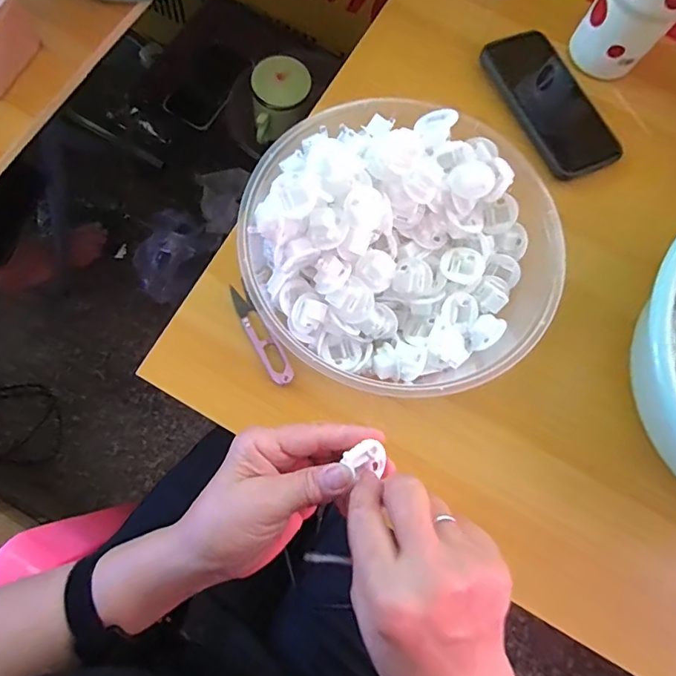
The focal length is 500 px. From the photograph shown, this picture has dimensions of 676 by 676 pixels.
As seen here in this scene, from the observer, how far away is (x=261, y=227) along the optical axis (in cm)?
37.0

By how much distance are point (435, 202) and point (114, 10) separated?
40.7cm

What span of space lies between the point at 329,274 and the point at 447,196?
0.111 m

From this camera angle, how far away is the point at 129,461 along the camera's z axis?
2.979 ft

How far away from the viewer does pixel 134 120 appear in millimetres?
873

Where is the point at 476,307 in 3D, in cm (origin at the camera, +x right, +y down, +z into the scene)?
(11.0, -2.5, 41.5)

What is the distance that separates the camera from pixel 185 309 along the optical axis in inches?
17.29

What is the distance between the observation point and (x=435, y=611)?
9.47 inches

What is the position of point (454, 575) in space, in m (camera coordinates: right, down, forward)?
(0.054, 0.112, 0.245)

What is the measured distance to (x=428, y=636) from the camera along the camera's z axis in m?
0.244

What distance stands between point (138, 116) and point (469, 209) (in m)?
0.724

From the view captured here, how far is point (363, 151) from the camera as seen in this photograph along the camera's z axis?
0.384 m

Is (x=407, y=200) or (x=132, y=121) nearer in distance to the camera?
(x=407, y=200)

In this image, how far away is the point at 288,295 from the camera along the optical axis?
1.305 feet

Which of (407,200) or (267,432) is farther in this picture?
(407,200)

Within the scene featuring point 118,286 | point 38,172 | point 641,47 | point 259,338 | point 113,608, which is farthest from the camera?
point 118,286

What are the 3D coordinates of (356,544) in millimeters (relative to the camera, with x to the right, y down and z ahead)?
(9, 107, 264)

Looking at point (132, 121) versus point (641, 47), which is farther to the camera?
point (132, 121)

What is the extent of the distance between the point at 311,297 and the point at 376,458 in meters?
0.139

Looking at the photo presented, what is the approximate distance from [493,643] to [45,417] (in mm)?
846

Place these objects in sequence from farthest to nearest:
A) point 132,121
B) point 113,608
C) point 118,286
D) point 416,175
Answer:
1. point 118,286
2. point 132,121
3. point 416,175
4. point 113,608

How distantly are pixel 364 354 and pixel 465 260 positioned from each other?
0.359 ft

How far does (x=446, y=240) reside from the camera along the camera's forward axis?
1.367ft
